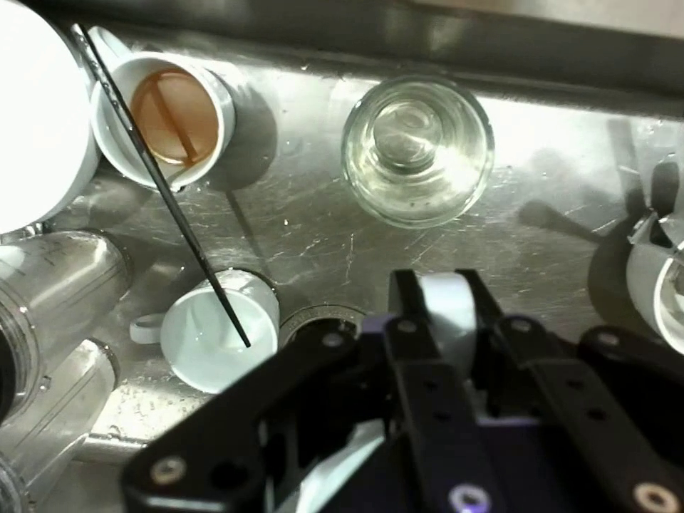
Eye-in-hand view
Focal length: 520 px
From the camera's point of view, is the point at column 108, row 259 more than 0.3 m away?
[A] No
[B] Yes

B

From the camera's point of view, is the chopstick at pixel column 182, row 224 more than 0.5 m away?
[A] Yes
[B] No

B

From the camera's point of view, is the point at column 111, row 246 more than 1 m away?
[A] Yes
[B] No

B

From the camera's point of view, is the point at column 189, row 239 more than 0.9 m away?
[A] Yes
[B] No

B

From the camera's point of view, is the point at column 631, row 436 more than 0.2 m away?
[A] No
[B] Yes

A

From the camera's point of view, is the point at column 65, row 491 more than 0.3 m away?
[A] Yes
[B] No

A

